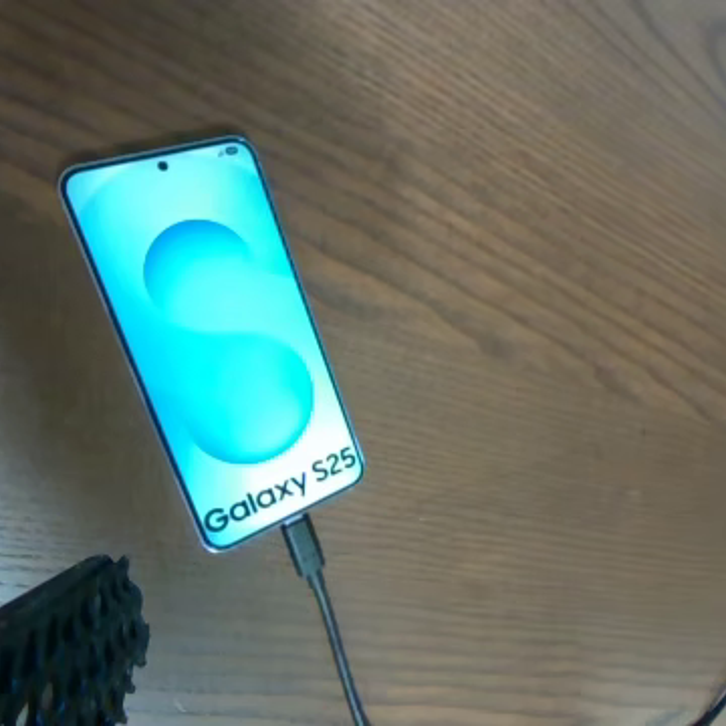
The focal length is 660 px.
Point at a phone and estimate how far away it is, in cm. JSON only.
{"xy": [172, 214], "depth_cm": 23.6}
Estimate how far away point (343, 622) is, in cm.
28.1
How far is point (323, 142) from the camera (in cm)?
27.8
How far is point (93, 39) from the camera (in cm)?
22.9
